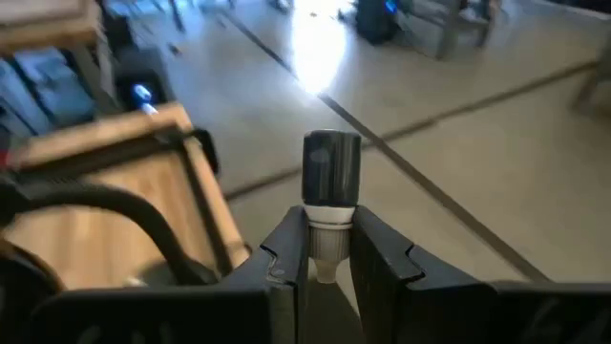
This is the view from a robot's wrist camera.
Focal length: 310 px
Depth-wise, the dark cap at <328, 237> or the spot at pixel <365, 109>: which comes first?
The dark cap at <328, 237>, I think.

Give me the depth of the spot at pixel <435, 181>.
184.6 cm, roughly.

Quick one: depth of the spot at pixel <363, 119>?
The spot at pixel <363, 119> sits about 235.6 cm away.

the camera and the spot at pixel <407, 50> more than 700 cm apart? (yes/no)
No

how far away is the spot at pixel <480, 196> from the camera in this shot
Depth: 173.9 cm.

